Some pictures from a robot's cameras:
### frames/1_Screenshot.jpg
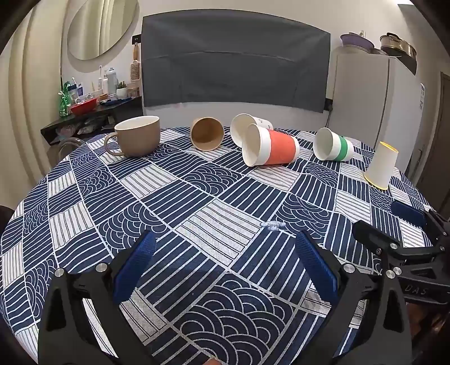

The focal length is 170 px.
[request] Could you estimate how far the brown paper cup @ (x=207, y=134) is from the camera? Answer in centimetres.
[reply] 36.2 centimeters
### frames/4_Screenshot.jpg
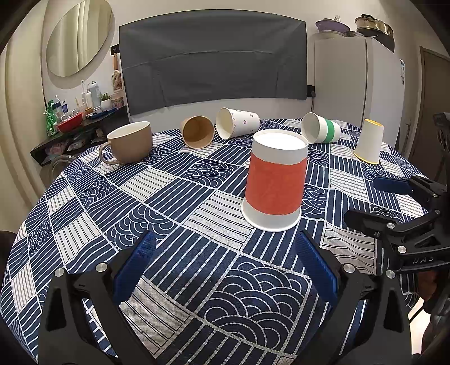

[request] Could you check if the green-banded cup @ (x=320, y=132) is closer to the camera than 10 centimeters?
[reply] no
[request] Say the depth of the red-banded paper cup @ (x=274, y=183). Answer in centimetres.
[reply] 14.8 centimeters
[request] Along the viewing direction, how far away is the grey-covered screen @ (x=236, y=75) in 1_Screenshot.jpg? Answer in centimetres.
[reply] 83.4 centimeters
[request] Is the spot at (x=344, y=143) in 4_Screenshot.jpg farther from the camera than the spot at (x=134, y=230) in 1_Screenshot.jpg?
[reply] yes
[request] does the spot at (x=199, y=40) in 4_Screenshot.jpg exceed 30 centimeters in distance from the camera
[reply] yes
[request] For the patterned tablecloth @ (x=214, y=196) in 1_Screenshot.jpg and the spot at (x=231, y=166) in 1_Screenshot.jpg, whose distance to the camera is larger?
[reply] the spot at (x=231, y=166) in 1_Screenshot.jpg
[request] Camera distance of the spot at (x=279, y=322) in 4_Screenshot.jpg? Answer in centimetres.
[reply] 9.5 centimeters
